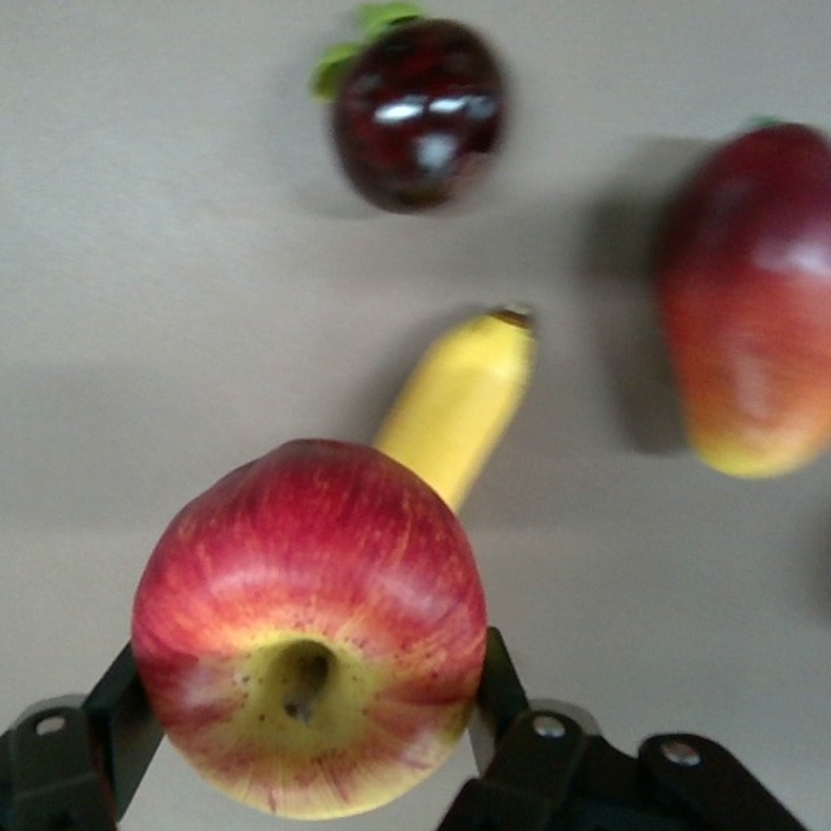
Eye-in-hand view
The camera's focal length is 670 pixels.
The apple @ (310, 606) is approximately 2.7 in in width.
The estimated depth of the banana @ (452, 411) from the camera is 9.6 in.
Looking through the camera, the apple @ (310, 606) is about 4.6 in away.
